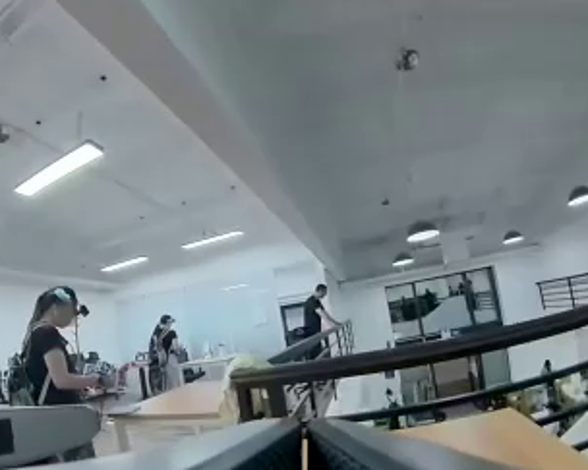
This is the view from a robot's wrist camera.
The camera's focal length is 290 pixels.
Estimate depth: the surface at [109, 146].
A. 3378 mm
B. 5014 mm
A

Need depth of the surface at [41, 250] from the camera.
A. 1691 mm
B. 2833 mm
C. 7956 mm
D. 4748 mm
D

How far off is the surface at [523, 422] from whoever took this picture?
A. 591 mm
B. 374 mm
A

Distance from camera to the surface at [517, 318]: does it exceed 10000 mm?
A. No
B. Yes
A

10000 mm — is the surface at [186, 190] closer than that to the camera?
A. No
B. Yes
B

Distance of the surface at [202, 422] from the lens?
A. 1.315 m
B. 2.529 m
A

